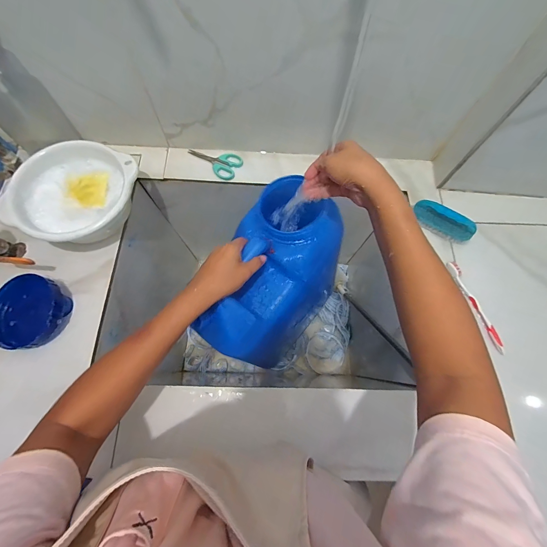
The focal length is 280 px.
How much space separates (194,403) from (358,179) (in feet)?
1.35

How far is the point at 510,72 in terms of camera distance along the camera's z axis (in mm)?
444

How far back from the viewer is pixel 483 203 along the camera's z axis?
0.68 metres

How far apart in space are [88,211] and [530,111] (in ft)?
2.50

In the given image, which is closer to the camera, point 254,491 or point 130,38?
point 254,491

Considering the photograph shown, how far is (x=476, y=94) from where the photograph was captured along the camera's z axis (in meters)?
0.49

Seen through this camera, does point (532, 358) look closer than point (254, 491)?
No

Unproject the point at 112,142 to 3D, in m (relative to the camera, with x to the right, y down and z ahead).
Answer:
(-0.360, -0.293, 0.625)

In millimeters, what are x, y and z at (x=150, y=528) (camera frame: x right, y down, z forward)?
(-89, 185, 203)

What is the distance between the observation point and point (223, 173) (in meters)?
0.60

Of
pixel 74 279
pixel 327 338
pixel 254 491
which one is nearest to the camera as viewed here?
pixel 254 491

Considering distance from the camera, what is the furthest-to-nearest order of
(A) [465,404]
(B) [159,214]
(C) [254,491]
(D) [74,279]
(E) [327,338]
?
(E) [327,338] → (B) [159,214] → (D) [74,279] → (C) [254,491] → (A) [465,404]

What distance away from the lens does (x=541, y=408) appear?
28.77 inches

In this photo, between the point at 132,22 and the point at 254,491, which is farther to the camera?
the point at 132,22

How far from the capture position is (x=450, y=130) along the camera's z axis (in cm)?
54.9

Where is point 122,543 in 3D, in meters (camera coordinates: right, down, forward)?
(-0.104, 0.187, 0.193)

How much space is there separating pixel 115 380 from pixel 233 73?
1.651ft

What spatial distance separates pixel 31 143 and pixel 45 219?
17.6 centimetres

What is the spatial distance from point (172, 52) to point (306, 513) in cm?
62.4

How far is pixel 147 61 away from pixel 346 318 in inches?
30.38

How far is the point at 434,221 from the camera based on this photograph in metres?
0.56

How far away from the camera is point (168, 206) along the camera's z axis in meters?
0.70

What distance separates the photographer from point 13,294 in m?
0.49
